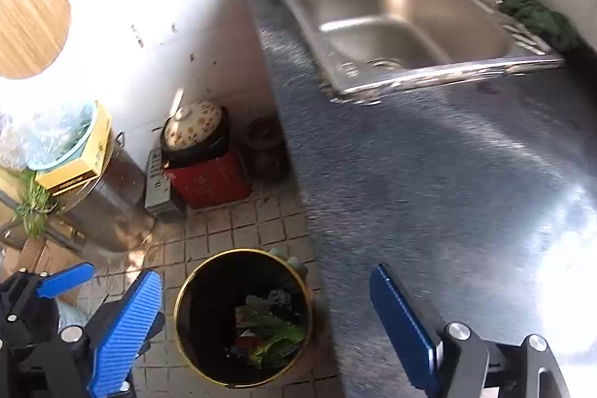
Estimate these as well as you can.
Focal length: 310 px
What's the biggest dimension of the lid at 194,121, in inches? Approximately 9 inches.
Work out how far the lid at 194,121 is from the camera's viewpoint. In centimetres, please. It's 100 centimetres away.
